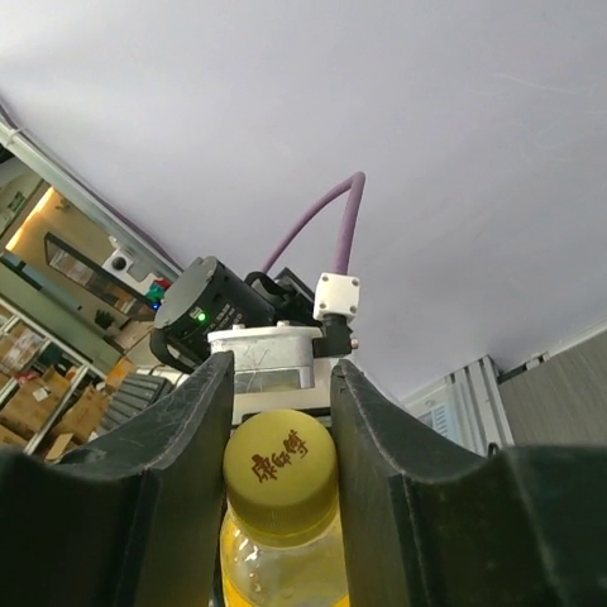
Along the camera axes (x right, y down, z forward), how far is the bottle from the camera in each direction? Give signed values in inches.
-0.1, 2.2, 4.8
